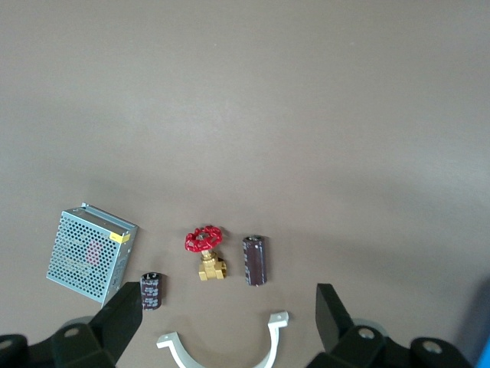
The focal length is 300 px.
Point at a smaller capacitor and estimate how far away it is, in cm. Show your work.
Position in the image: (150, 281)
Edge pixels: (151, 272), (151, 310)
Size in the image = 310 - 272 = 38 px
Actual size ≈ 5.2 cm
Depth = focal length * actual size / size in the image = 300 * 5.2 / 38 = 41.1 cm
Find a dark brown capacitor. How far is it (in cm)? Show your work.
Position in the image: (254, 251)
Edge pixels: (253, 235), (256, 285)
Size in the image = sqrt((256 - 253)^2 + (285 - 235)^2) = 50 px
Actual size ≈ 6.6 cm
Depth = focal length * actual size / size in the image = 300 * 6.6 / 50 = 39.6 cm
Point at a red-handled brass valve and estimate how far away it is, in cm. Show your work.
Position in the image: (204, 238)
Edge pixels: (201, 228), (208, 278)
Size in the image = sqrt((208 - 201)^2 + (278 - 228)^2) = 50 px
Actual size ≈ 7.0 cm
Depth = focal length * actual size / size in the image = 300 * 7.0 / 50 = 42.0 cm
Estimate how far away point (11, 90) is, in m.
0.453
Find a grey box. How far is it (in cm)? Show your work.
Position in the image: (94, 241)
Edge pixels: (78, 291), (103, 210)
Size in the image = sqrt((103 - 78)^2 + (291 - 210)^2) = 85 px
Actual size ≈ 12.2 cm
Depth = focal length * actual size / size in the image = 300 * 12.2 / 85 = 43.1 cm
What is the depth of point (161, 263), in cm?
44.5
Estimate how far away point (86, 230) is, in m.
0.417
